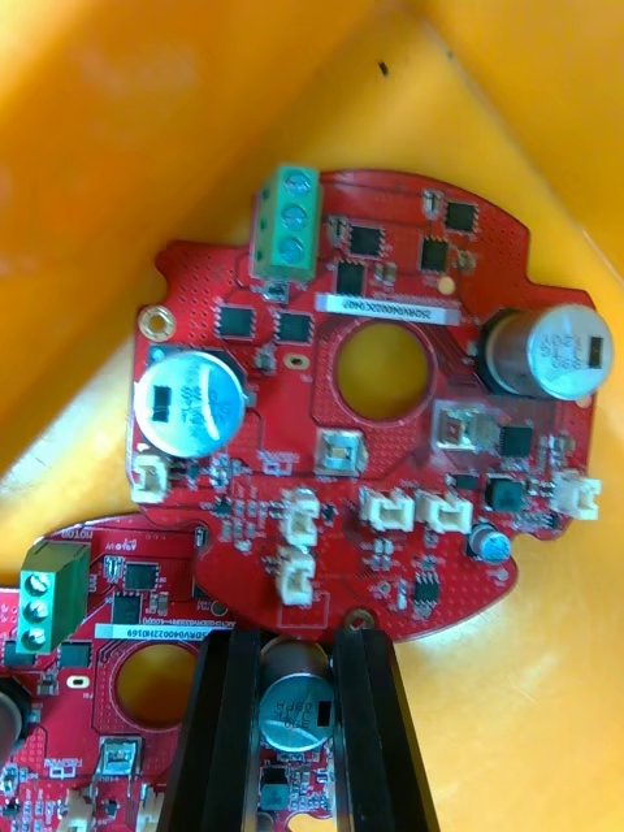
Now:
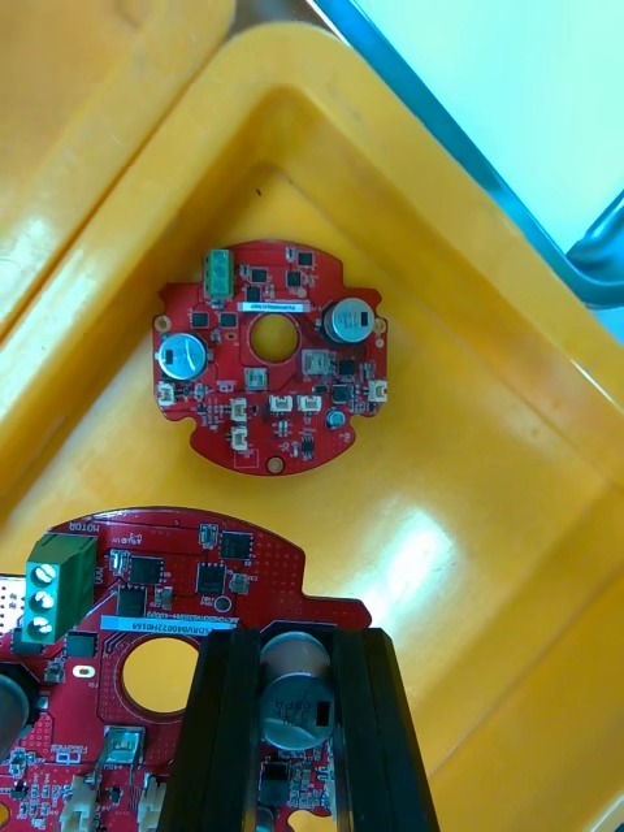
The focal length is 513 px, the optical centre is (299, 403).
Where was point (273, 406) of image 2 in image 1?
[373, 514]
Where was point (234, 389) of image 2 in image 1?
[294, 470]
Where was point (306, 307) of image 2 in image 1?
[452, 315]
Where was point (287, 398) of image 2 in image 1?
[403, 500]
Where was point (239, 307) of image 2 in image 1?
[320, 303]
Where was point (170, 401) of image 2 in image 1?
[159, 491]
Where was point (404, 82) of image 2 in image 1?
out of view
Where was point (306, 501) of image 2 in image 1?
hidden
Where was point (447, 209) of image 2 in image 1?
out of view
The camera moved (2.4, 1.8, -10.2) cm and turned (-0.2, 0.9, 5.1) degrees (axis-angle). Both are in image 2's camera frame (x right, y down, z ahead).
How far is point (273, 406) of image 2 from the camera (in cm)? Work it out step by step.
In image 1: (373, 514)
Lens distortion: small
Without the rotation = (373, 514) rotated by (0.2, -0.9, -5.1) degrees = (374, 505)
Parallax in x = 374 - 273 = 101 px
Pixels from centre = 374 - 299 = 75 px
Depth = (focal length * move right - pixels from centre * move ahead) / parallax = (513 * 2.4 - 75 * (-10.2)) / 101 = (1231.2 - (-765)) / 101 = 1996.2 / 101 = 19.8 cm
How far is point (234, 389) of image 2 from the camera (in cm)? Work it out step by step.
In image 1: (294, 470)
Lens distortion: small
Without the rotation = (294, 470) rotated by (0.2, -0.9, -5.1) degrees = (292, 469)
Parallax in y = 469 - 389 = 80 px
Pixels from centre = 469 - 403 = 66 px
Depth = (focal length * move down - pixels from centre * move ahead) / parallax = (513 * 1.8 - 66 * (-10.2)) / 80 = (923.4 - (-673.2)) / 80 = 1596.6 / 80 = 20.0 cm
